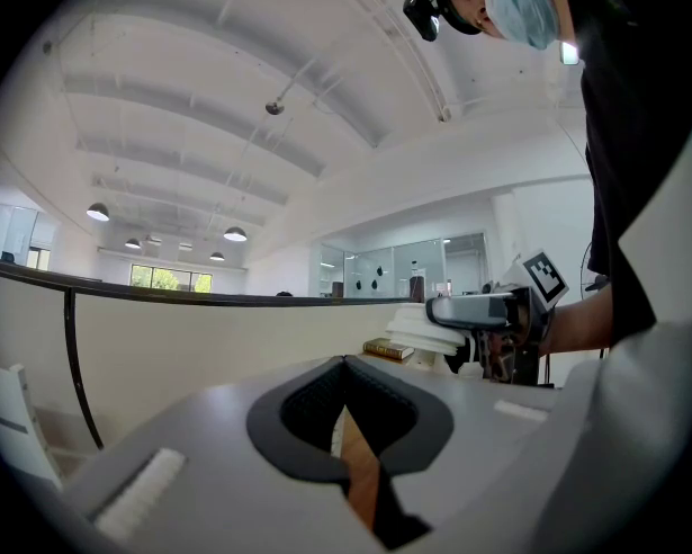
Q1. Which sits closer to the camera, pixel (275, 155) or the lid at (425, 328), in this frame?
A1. Going with the lid at (425, 328).

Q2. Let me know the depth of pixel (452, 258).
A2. That's 407 cm.

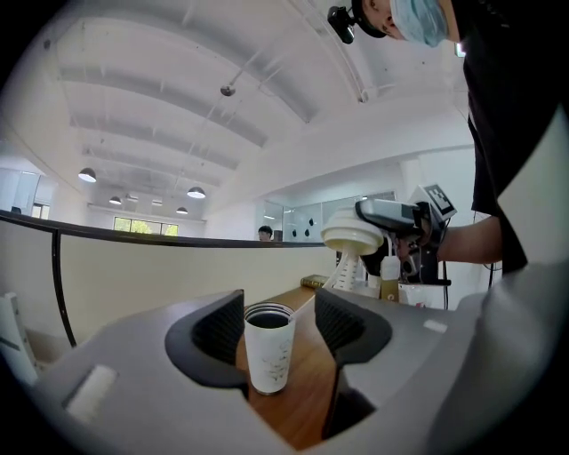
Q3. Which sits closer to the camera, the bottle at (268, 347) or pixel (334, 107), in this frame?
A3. Going with the bottle at (268, 347).

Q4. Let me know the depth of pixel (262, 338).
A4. That's 15 cm.

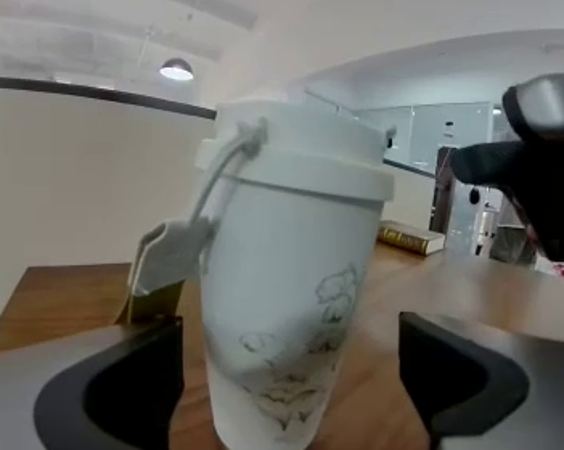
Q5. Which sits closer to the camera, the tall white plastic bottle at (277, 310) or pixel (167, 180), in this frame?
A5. Going with the tall white plastic bottle at (277, 310).

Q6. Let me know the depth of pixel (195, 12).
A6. That's 306 cm.

